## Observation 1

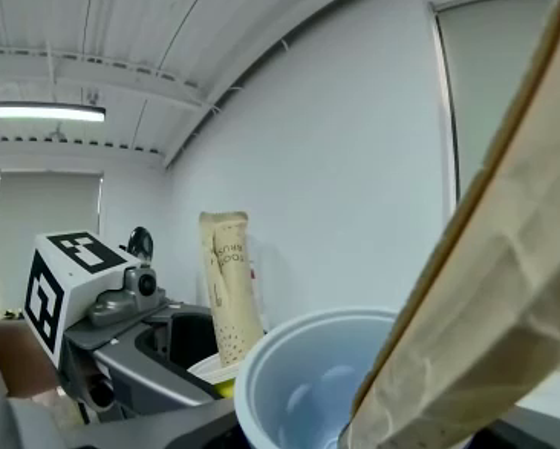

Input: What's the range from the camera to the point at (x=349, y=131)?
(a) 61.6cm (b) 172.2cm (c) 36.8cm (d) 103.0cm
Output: (d)
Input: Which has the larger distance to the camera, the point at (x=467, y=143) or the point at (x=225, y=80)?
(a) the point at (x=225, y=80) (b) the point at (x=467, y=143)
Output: (a)
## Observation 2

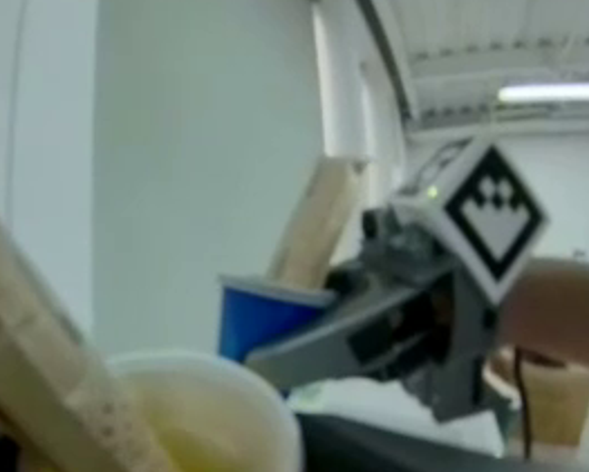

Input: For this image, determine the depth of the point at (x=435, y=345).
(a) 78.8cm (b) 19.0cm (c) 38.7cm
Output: (b)
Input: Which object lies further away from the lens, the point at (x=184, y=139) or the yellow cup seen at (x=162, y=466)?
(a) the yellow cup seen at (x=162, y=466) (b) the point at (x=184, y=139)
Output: (b)
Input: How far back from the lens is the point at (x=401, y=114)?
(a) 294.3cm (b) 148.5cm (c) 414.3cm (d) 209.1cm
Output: (c)
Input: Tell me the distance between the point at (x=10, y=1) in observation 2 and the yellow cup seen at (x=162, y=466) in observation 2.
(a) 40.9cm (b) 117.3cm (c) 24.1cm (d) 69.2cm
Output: (a)
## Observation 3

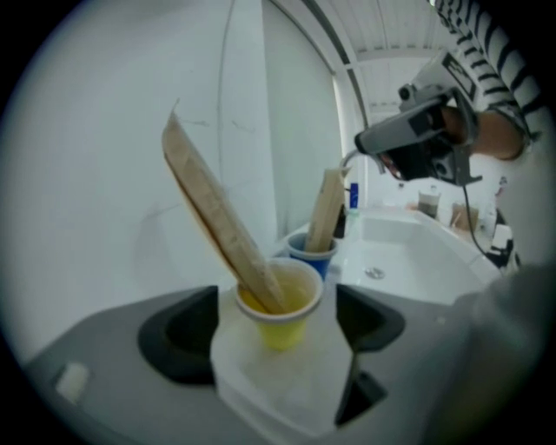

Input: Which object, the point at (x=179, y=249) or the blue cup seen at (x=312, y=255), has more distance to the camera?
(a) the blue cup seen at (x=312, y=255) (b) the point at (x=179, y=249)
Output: (a)
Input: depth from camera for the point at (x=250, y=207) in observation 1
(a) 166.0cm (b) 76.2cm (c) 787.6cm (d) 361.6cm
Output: (a)
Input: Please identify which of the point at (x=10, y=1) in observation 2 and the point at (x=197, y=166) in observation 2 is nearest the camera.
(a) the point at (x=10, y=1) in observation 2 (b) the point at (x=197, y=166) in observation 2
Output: (a)
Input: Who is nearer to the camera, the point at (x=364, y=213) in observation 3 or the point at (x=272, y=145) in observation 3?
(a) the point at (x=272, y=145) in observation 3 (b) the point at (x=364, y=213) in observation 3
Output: (a)
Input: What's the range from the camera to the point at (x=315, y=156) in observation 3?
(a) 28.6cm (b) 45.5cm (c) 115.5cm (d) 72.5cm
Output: (d)
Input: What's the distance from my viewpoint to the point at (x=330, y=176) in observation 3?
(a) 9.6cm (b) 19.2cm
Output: (b)
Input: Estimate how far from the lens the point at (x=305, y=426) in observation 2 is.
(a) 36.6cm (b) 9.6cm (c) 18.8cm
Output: (b)
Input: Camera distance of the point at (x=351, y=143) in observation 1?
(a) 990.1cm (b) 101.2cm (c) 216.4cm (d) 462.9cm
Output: (b)
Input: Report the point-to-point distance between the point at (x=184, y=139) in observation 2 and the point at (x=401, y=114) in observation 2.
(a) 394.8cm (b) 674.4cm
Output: (a)
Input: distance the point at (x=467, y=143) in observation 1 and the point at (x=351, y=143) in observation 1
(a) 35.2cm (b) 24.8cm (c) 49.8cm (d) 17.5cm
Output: (c)
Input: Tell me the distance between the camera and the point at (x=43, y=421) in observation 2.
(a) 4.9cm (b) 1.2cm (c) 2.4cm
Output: (a)
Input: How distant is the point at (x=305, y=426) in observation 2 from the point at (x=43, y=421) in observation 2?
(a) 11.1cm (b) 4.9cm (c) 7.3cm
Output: (c)
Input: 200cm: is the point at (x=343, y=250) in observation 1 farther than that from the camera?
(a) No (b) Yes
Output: (a)
